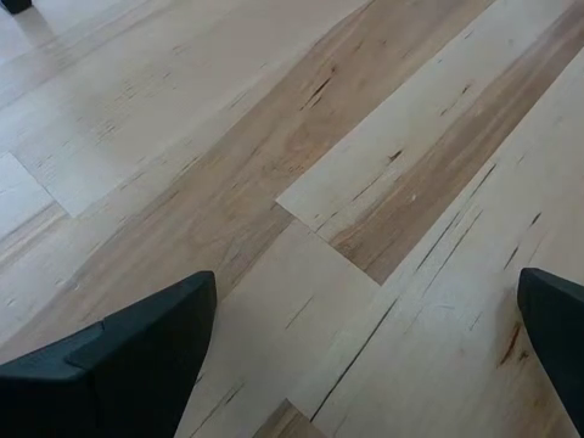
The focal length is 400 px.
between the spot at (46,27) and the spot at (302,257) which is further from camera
The spot at (46,27) is deeper.

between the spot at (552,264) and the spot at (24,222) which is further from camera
The spot at (24,222) is deeper.

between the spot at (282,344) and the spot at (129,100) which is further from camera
The spot at (129,100) is deeper.

